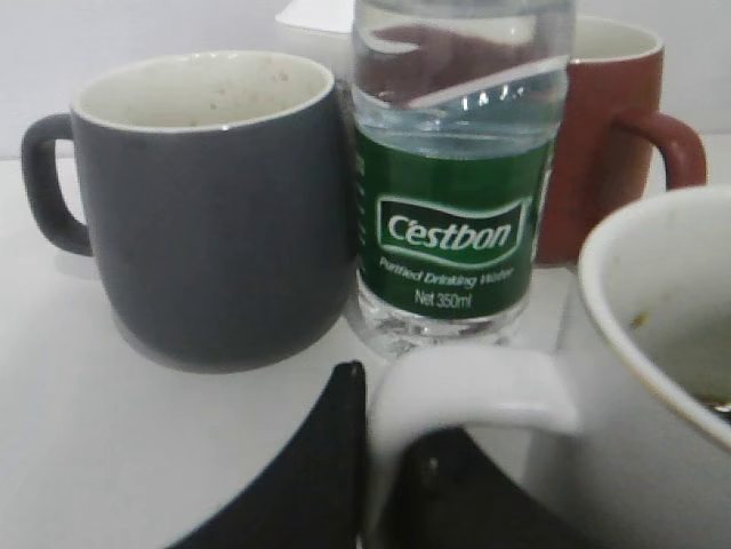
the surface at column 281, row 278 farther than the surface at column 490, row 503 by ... 9.9 centimetres
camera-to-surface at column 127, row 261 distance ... 16.6 centimetres
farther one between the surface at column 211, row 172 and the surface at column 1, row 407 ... The surface at column 1, row 407
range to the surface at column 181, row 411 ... 17.2 centimetres
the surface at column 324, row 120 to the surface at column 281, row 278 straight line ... 4.9 centimetres
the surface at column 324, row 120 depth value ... 16.5 centimetres
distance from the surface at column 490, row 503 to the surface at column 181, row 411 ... 12.6 centimetres
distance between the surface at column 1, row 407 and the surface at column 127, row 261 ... 6.2 centimetres
